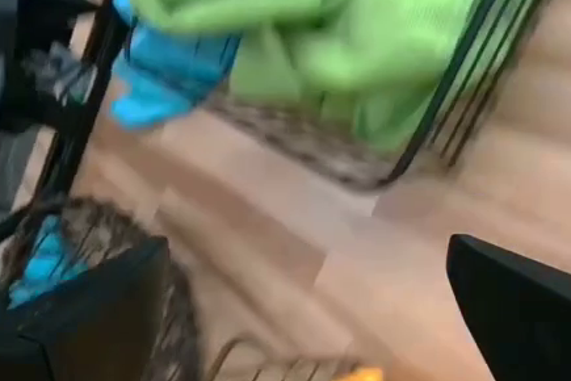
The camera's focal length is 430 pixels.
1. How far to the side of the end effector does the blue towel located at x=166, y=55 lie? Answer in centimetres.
11.3 left
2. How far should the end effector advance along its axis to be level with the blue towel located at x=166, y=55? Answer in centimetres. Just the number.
31.6
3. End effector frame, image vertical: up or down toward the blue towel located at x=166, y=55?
up
